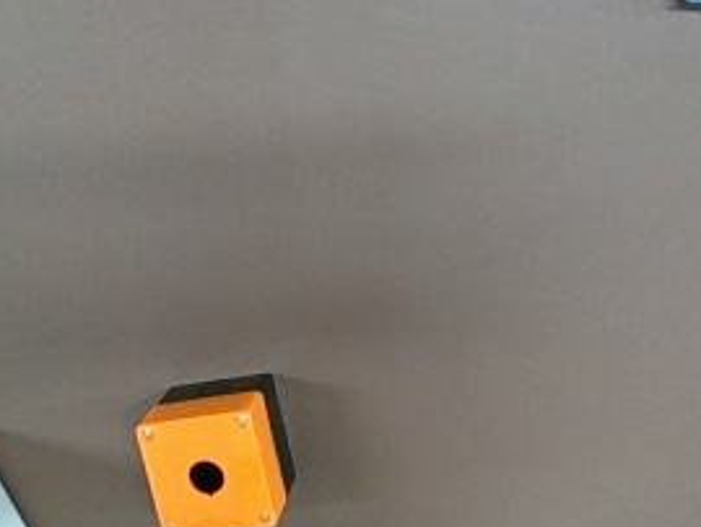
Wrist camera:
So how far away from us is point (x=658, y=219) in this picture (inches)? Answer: Approx. 23.8 inches
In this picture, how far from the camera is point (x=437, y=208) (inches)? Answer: Approx. 24.5 inches
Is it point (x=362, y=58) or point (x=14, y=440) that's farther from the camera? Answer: Point (x=14, y=440)
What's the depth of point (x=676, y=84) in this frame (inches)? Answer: Approx. 22.9 inches
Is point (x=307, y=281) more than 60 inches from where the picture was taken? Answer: No
